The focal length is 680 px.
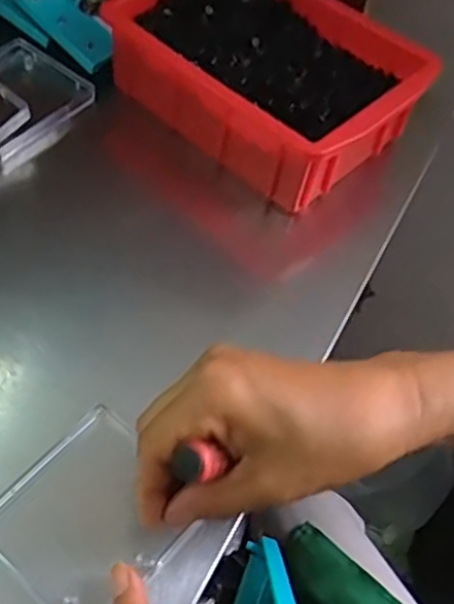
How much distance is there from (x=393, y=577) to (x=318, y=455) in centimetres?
42.8

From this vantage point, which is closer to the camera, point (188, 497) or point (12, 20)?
point (188, 497)

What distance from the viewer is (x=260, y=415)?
0.877ft

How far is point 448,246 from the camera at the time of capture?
889 millimetres

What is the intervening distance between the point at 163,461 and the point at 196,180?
0.29m

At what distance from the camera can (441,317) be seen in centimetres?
96.0

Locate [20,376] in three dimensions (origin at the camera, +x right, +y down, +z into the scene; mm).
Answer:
(-119, 43, 376)

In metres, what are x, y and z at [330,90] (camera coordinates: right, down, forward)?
(0.067, -0.140, 0.499)

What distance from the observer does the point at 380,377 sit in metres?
0.28

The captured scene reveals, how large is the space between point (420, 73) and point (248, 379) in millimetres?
305

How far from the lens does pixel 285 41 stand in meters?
0.52

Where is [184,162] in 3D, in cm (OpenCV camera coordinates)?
(-3.4, -10.1, 52.1)

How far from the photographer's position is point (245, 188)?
50.1 cm

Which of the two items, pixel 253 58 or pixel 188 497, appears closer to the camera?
pixel 188 497

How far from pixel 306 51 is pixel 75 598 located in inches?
15.69

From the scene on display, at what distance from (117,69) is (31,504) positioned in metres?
0.33

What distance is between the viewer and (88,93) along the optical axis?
52.3cm

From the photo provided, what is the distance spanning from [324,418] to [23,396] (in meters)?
0.18

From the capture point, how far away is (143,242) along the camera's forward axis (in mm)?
585

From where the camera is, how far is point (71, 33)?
52.9 cm
